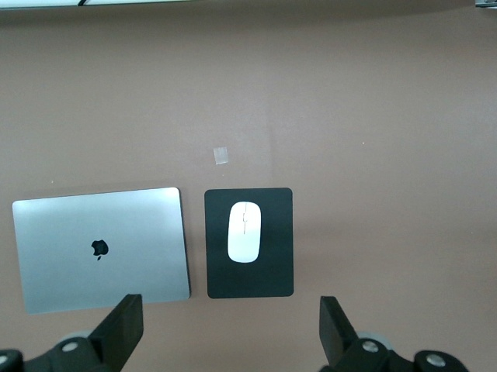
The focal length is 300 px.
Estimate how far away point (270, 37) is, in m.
0.544
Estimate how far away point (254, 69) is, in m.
0.547
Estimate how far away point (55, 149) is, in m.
0.547
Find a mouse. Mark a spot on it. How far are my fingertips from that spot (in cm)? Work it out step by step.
Where the fingertips would meet: at (232, 302), depth ≈ 16.4 cm
Mouse: at (244, 229), depth ≈ 54.1 cm
Forward = object depth - fingertip depth = 54.1 - 16.4 = 37.7 cm
Right of the fingertips ≈ -0.2 cm
Down from the fingertips ≈ 0.9 cm
Straight-line distance = √(forward² + right² + down²) = √(37.7² + (-0.2)² + 0.9²) = 37.7 cm
